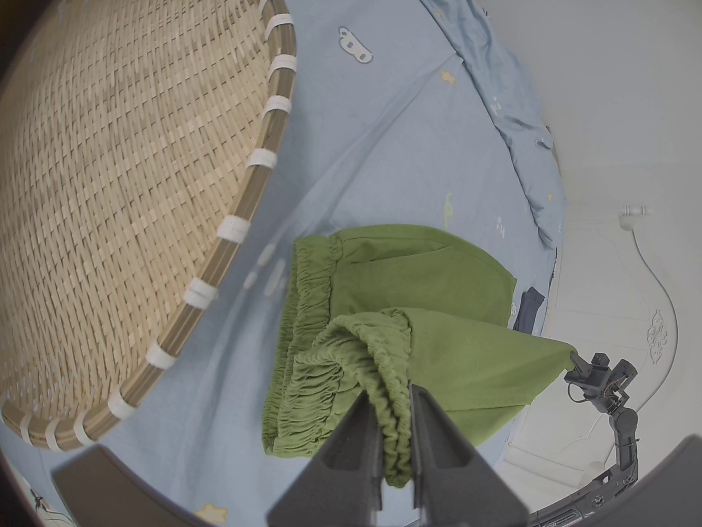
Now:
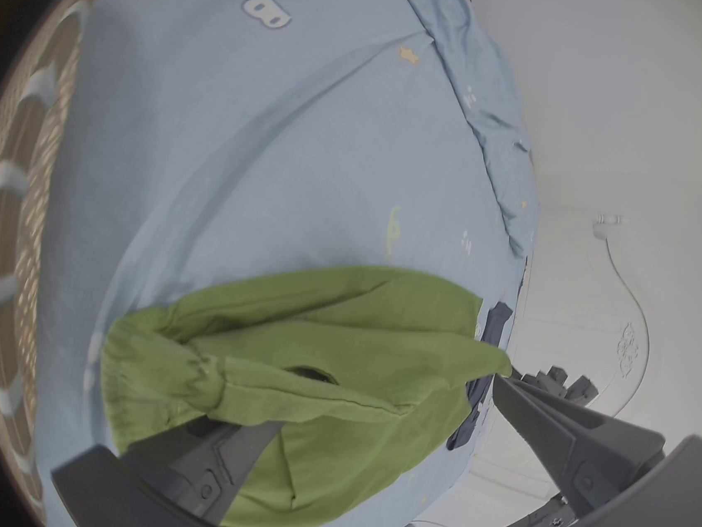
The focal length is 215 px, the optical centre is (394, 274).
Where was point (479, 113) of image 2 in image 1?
[504, 118]
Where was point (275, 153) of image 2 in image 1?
[379, 151]
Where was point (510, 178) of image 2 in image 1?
[535, 173]
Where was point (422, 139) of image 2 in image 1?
[463, 143]
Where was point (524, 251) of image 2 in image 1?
[554, 241]
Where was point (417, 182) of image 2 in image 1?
[462, 175]
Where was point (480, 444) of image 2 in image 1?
[515, 431]
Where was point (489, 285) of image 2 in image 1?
[522, 270]
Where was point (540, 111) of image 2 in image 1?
[560, 109]
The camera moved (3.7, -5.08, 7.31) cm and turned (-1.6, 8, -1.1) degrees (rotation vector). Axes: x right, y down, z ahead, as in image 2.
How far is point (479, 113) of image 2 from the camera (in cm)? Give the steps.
Match in image 1: (504, 118)
Lens distortion: too large to triangulate
Depth ≈ 34.7 cm
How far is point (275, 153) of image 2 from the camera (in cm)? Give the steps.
Match in image 1: (379, 151)
Lens distortion: too large to triangulate
Depth ≈ 11.7 cm
